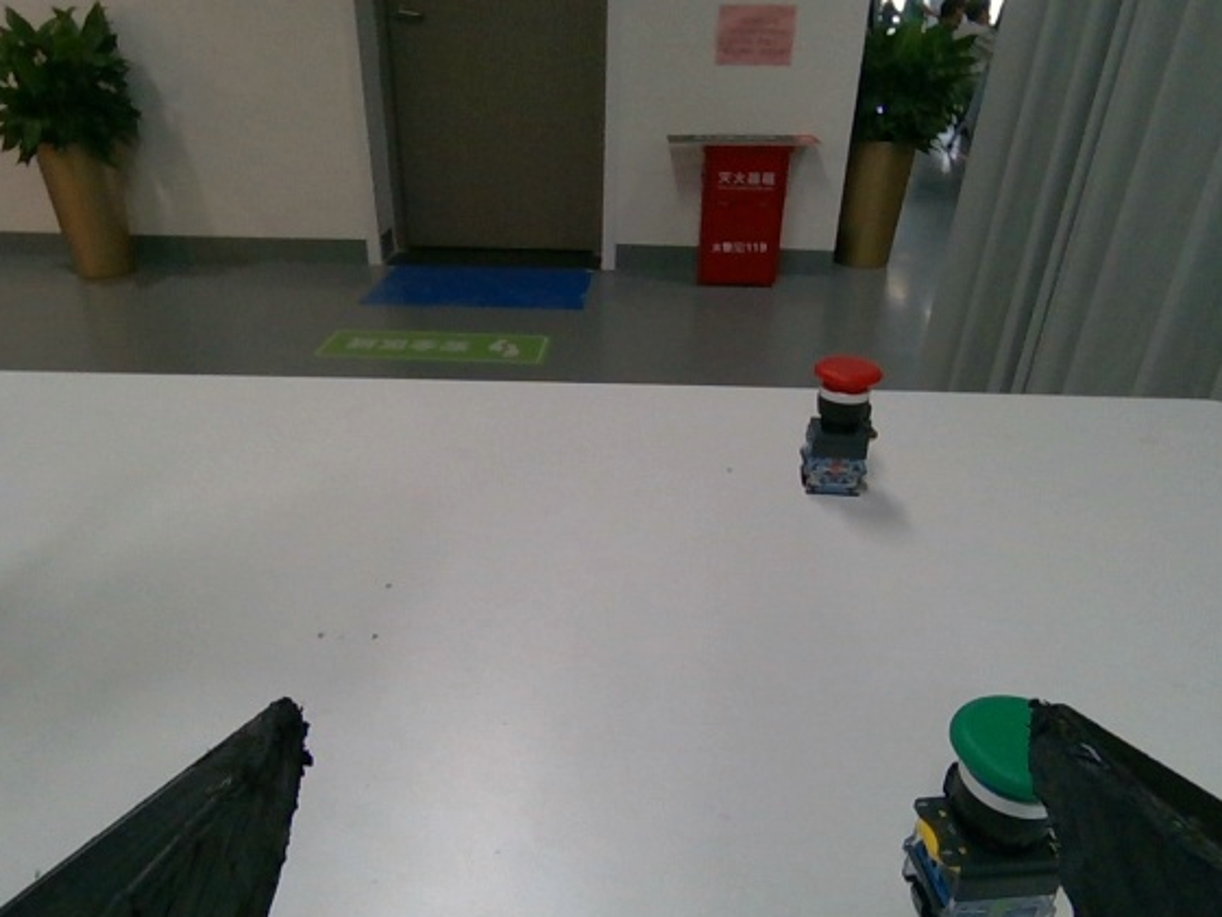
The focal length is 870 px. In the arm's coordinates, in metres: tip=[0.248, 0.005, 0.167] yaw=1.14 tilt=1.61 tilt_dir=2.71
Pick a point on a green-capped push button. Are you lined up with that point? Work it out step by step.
Green-capped push button: at (994, 828)
Where the gripper would land if lowered straight down: below the picture
Error right in the picture ≈ 0.102 m
Error up in the picture ≈ 0.094 m
Picture right, in the arm's axes = (cos(yaw), sin(yaw)) = (cos(1.14), sin(1.14)) = (0.418, 0.909)
Picture up, in the arm's axes = (-sin(yaw), cos(yaw)) = (-0.909, 0.418)
Move = error right × picture right + error up × picture up = 0.102 × (0.418, 0.909) + 0.094 × (-0.909, 0.418) = (-0.043, 0.132) m
Goal = tip + move = (0.248, 0.005) + (-0.043, 0.132) = (0.205, 0.137) m
Length of the move = √((-0.043)² + 0.132²) = 0.139 m
Lined up (within 0.02 m)? 0.139 ≥ 0.02, so no
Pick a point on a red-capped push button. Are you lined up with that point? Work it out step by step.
Red-capped push button: at (841, 425)
Where the gripper would land if lowered straight down: below the picture
Error right in the picture ≈ 0.135 m
Error up in the picture ≈ 0.386 m
Picture right, in the arm's axes = (cos(yaw), sin(yaw)) = (cos(1.14), sin(1.14)) = (0.418, 0.909)
Picture up, in the arm's axes = (-sin(yaw), cos(yaw)) = (-0.909, 0.418)
Move = error right × picture right + error up × picture up = 0.135 × (0.418, 0.909) + 0.386 × (-0.909, 0.418) = (-0.294, 0.284) m
Goal = tip + move = (0.248, 0.005) + (-0.294, 0.284) = (-0.046, 0.289) m
Length of the move = √((-0.294)² + 0.284²) = 0.409 m
Lined up (within 0.02 m)? 0.409 ≥ 0.02, so no
